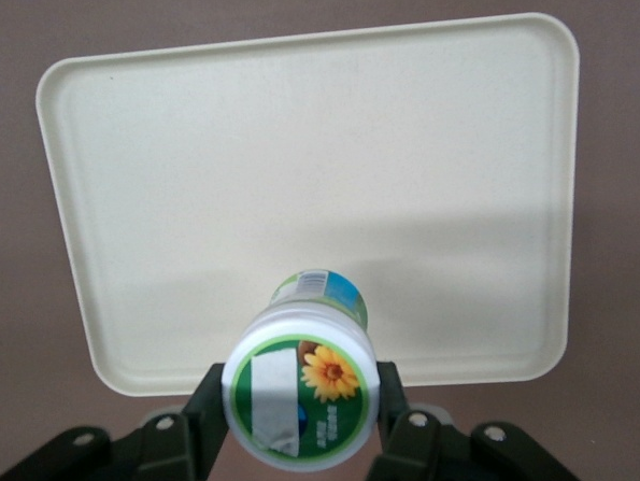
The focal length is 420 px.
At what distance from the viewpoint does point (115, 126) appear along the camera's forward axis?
31.5 centimetres

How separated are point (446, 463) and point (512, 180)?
0.836 feet

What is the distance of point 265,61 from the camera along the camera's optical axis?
29.7cm

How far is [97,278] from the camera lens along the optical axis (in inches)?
13.55

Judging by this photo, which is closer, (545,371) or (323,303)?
(323,303)

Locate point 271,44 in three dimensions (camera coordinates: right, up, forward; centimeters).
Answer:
(-3.4, 14.0, 29.4)

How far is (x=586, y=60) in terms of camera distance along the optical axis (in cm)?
28.1

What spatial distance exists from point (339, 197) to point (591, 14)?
0.214m

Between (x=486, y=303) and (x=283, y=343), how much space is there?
0.773 ft

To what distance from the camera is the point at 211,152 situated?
1.030ft

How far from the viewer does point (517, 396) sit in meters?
0.341

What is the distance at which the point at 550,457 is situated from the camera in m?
0.090

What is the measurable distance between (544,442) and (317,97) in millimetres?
342

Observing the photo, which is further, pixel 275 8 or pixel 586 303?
pixel 586 303

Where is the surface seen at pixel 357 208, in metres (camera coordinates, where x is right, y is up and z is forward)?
(0.029, 0.025, 0.315)

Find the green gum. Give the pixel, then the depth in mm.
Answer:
[299,395], 138 mm

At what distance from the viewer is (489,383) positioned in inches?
13.42

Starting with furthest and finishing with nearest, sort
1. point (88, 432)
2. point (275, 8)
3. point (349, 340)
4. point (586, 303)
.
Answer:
point (586, 303)
point (275, 8)
point (349, 340)
point (88, 432)
